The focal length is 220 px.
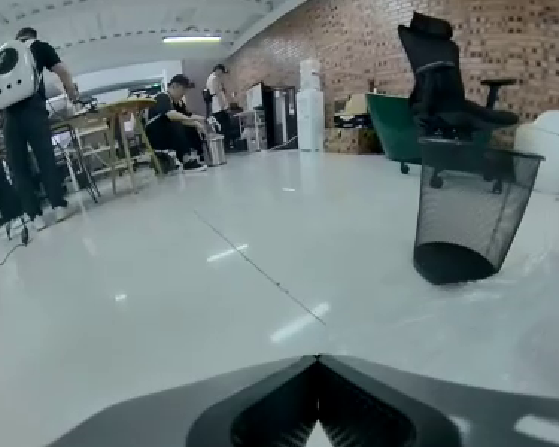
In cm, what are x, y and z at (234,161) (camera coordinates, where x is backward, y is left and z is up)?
(-276.4, 54.9, 75.3)

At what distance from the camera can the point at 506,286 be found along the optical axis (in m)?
0.313

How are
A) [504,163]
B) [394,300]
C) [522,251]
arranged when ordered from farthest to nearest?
1. [522,251]
2. [394,300]
3. [504,163]

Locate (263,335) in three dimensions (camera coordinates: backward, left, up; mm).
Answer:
(-332, 30, -176)

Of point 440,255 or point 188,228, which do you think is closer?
point 440,255

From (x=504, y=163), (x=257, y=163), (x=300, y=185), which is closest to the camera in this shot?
(x=504, y=163)

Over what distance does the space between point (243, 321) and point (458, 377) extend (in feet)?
1.123

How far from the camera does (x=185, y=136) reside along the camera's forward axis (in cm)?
233.9

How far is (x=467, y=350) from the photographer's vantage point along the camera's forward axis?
0.226m

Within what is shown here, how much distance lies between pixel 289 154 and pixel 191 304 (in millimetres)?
2784

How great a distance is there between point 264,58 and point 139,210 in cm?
437.2

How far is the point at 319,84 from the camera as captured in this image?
116.74 inches

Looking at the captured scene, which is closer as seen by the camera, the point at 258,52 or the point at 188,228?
the point at 188,228

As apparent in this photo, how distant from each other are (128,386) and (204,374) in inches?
4.98

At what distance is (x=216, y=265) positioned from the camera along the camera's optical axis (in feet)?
1.792

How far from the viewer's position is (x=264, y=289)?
0.438 m

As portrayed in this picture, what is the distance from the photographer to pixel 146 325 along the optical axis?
383 mm

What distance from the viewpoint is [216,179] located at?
1.704 meters

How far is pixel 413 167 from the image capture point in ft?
5.245

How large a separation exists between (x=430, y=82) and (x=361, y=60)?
2.068 meters

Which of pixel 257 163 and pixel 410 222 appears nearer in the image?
pixel 410 222

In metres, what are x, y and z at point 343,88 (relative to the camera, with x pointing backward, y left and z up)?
(-2.834, -0.817, 1.887)

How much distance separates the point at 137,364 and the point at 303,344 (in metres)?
0.271
